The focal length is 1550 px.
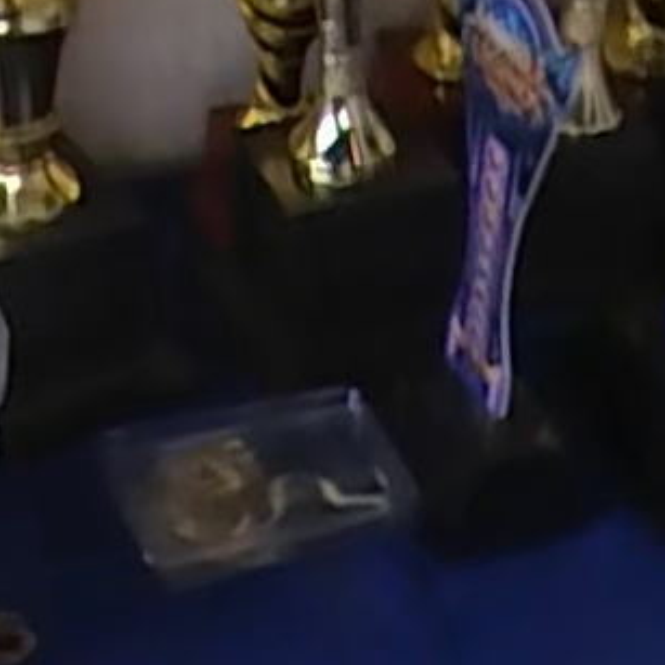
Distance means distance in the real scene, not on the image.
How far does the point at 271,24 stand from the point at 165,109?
0.534ft

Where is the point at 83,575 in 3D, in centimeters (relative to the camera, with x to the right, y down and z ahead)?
(-8.8, 8.7, 56.5)

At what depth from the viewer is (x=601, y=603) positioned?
1.805 ft

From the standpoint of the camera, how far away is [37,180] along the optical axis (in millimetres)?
587

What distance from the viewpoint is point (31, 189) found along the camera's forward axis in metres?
0.587

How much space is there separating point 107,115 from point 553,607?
39.9 cm

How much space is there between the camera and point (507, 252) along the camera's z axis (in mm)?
559

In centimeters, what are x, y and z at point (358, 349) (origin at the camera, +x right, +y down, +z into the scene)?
(1.1, 0.7, 65.8)

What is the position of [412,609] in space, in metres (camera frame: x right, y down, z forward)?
(0.029, 0.099, 0.554)

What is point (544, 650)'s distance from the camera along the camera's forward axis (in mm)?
536

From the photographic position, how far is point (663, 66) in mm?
777

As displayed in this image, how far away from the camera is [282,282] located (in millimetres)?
669

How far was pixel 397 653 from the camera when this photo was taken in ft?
1.759

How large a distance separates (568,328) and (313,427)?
162 mm
